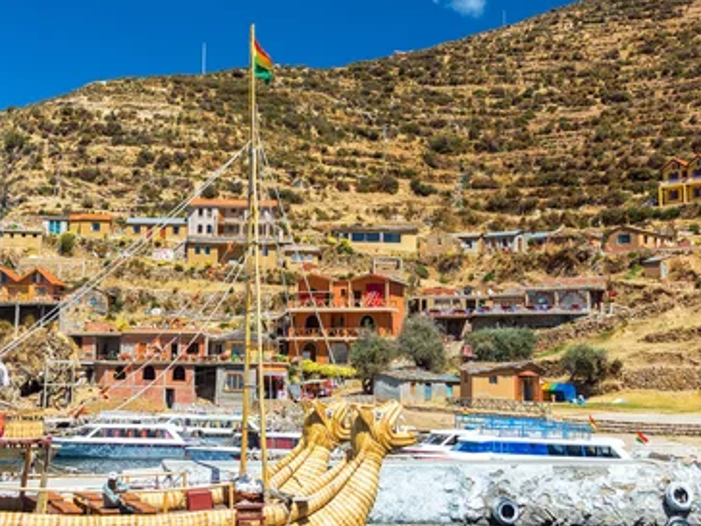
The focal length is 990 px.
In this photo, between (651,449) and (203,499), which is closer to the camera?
(203,499)

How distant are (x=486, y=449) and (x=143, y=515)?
14.2 m

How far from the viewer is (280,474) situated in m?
24.3

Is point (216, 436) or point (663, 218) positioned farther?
point (663, 218)

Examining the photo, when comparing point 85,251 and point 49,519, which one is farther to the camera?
point 85,251

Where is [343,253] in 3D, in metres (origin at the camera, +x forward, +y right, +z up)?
(78.77, -0.56, 0.77)

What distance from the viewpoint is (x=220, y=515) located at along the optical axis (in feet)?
68.3

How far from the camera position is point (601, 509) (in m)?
26.7

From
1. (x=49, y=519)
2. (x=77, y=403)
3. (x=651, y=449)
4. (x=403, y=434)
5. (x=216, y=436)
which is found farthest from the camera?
(x=77, y=403)

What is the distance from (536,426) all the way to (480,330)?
27.8 m

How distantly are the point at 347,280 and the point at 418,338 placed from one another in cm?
1123

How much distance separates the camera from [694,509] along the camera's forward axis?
26.8m

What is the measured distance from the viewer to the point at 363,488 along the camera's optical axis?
2325cm

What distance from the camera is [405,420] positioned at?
44.3 m

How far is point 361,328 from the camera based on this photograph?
215 feet

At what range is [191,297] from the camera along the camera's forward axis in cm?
6944

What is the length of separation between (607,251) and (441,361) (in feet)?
67.0

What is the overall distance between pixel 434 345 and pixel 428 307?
10354mm

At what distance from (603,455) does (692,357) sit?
21.4 m

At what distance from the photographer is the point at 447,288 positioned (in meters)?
71.7

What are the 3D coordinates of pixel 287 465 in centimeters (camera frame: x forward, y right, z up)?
(2482, -158, -505)

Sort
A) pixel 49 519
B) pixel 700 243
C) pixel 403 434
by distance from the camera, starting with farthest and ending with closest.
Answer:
pixel 700 243 → pixel 403 434 → pixel 49 519

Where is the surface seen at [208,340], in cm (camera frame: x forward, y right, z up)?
(6040, -871, -474)
